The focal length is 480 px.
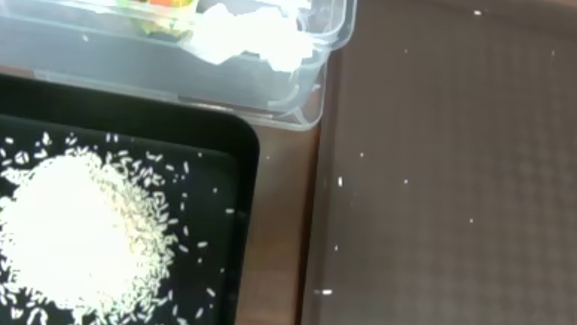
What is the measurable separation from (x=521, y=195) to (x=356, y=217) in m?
0.143

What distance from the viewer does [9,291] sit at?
0.296m

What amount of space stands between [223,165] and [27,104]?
142 mm

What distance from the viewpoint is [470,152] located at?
1.307 feet

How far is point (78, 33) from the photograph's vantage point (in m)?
0.309

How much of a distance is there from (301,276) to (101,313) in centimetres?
13.2

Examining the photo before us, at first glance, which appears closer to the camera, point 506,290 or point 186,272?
point 186,272

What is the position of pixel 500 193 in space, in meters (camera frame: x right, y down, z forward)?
(0.170, 0.025, 0.386)

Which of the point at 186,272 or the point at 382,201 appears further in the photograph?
the point at 382,201

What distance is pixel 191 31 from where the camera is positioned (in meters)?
0.295

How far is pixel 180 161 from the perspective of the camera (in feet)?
1.160

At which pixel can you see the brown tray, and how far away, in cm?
(482,220), 37.3 cm

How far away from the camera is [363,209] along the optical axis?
0.361 meters

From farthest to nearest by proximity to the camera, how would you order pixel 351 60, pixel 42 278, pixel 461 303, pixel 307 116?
pixel 351 60 > pixel 307 116 > pixel 461 303 > pixel 42 278

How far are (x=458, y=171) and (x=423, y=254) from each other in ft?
0.263

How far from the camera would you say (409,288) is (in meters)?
0.340

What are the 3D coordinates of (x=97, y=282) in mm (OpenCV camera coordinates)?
(-123, 78, 306)

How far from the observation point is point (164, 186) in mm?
343
